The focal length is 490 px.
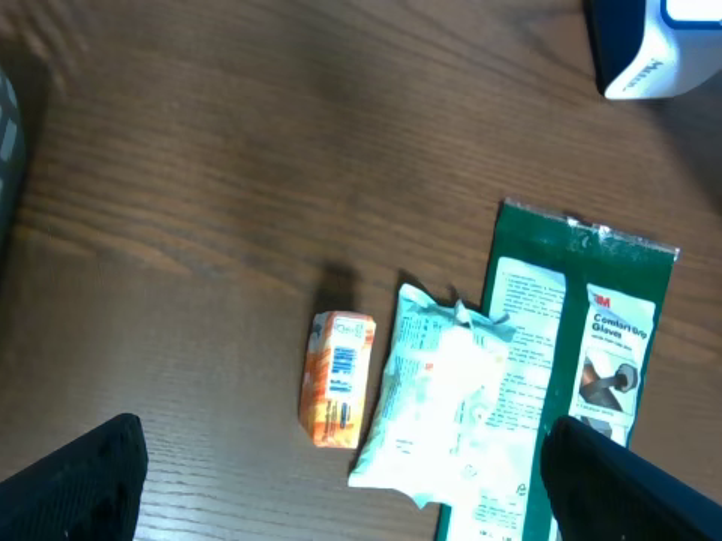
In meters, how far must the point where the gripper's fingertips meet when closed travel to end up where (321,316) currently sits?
0.211

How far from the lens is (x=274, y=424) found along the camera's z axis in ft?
1.018

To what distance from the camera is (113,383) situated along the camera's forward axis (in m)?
0.290

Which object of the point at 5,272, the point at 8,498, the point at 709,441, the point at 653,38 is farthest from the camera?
the point at 709,441

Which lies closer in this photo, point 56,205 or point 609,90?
point 56,205

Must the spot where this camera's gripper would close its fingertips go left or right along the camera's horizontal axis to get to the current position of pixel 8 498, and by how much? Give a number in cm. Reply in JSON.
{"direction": "left", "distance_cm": 4.0}

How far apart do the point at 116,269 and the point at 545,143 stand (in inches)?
12.76

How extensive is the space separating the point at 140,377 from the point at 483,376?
21.6cm

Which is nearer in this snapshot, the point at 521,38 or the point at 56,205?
the point at 56,205

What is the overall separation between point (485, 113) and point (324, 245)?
6.46 inches

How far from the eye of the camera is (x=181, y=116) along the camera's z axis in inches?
12.59

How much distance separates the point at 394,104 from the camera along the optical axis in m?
0.359

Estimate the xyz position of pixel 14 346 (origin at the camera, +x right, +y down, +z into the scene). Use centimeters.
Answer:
(-20.6, 4.5, 27.9)

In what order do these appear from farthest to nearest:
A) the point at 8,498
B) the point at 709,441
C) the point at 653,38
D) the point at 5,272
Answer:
the point at 709,441
the point at 653,38
the point at 5,272
the point at 8,498

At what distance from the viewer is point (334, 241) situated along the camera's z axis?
335mm

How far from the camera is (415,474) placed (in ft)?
1.003

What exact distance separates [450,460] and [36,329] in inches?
10.49

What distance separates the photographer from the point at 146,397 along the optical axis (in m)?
0.294

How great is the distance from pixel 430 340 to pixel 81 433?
0.220m

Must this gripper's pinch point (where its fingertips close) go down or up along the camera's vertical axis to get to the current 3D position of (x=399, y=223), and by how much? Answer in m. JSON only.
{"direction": "up", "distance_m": 0.067}

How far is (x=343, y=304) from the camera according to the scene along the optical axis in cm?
33.1

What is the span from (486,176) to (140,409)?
28.7 centimetres

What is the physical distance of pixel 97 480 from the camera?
0.249 ft

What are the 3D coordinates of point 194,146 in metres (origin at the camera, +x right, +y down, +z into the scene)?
(-0.111, -0.082, 0.320)

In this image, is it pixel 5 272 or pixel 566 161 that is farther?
pixel 566 161

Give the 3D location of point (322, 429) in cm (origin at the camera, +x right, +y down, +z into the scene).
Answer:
(-2.1, 8.7, 26.7)

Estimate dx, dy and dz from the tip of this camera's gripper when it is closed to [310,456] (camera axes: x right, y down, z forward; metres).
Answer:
(-0.028, 0.086, 0.218)
